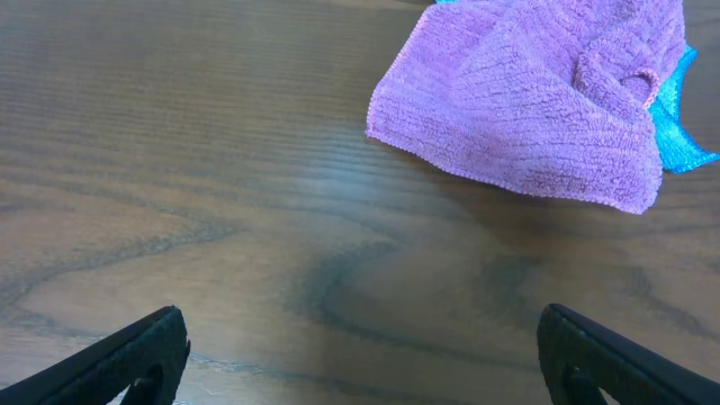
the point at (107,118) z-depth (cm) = 21.0
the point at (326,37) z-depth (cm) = 25.1
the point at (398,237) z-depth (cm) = 19.1
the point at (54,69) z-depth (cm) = 22.2
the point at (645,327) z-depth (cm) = 18.0
